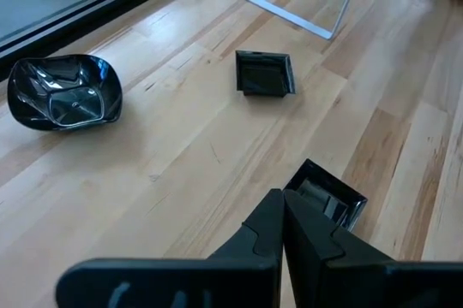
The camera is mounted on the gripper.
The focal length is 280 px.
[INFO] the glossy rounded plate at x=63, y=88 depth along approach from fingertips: 155 millimeters
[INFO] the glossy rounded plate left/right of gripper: left
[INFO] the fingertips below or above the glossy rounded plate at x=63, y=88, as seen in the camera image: below
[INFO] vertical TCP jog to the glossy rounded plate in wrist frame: 28 millimeters up
